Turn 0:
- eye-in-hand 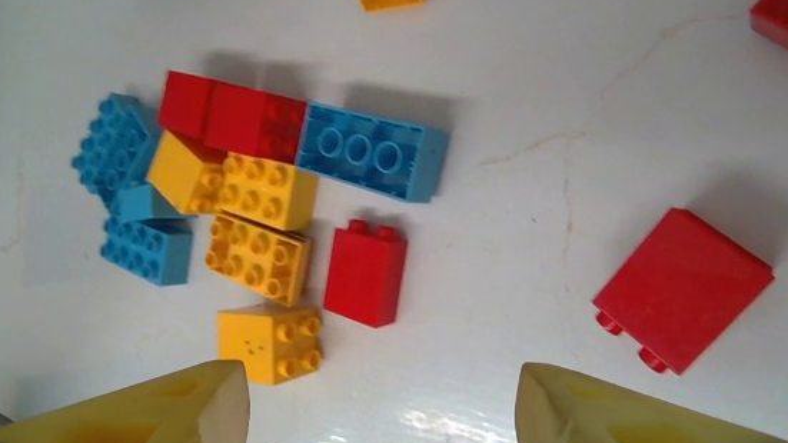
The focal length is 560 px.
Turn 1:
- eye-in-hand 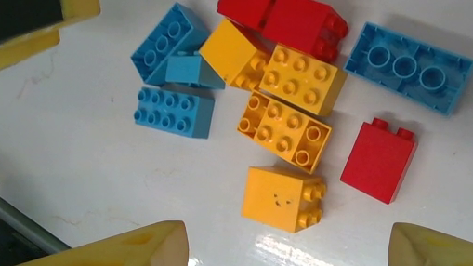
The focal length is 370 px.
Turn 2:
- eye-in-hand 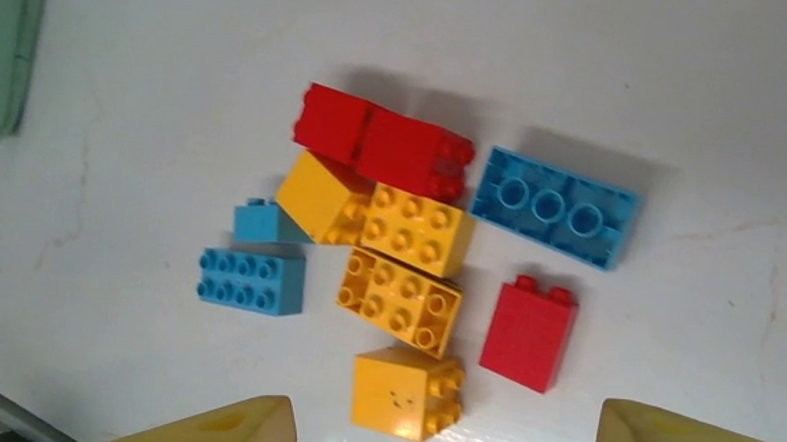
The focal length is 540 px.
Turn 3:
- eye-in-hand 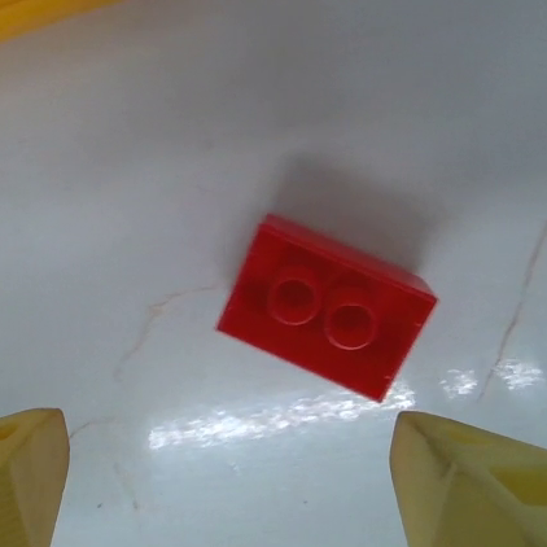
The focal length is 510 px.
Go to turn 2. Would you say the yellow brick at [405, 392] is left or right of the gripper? left
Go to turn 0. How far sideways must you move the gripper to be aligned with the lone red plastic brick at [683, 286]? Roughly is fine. right 9 cm
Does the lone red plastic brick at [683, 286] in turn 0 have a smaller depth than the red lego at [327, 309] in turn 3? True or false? false
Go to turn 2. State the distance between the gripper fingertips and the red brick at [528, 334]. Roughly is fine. 14 cm
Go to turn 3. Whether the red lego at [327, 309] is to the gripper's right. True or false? true
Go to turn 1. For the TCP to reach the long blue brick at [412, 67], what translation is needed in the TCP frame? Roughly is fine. right 7 cm, up 0 cm, forward 13 cm
